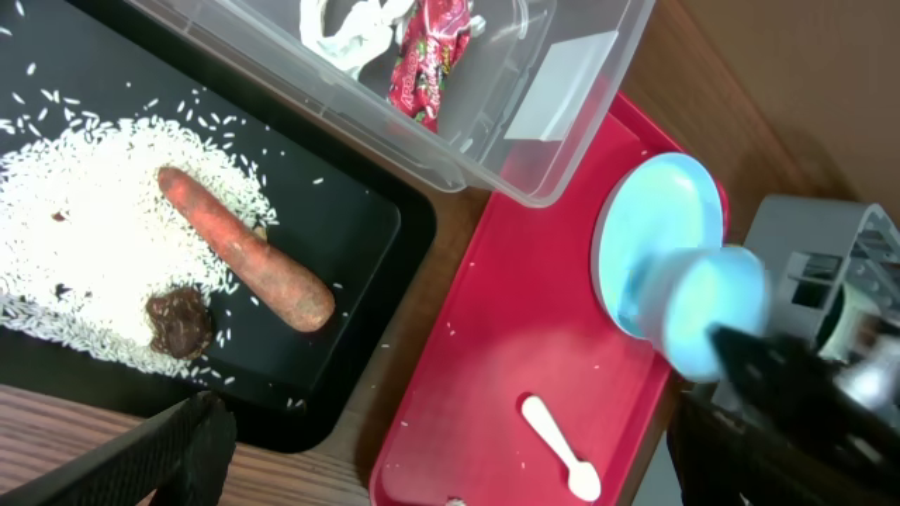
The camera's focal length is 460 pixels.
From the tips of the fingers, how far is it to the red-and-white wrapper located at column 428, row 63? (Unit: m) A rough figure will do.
The red-and-white wrapper located at column 428, row 63 is 0.25 m away.
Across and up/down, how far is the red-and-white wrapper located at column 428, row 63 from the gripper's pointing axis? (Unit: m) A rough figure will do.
In the gripper frame, pointing the fingers straight at the red-and-white wrapper located at column 428, row 63 calls for a shift of 0.01 m to the left and 0.05 m up.
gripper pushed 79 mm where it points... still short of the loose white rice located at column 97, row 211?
yes
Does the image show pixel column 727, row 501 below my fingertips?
Yes.
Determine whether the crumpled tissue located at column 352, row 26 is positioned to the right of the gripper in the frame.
no
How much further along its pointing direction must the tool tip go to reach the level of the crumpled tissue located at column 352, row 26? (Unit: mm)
That'd be 230 mm.
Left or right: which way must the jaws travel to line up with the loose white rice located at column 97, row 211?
It's left for the loose white rice located at column 97, row 211.
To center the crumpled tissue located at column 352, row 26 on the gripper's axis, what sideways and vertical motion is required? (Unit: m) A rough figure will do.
The sideways and vertical offset from the gripper's axis to the crumpled tissue located at column 352, row 26 is 0.06 m to the left and 0.08 m up.
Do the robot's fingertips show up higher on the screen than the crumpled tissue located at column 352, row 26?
No.
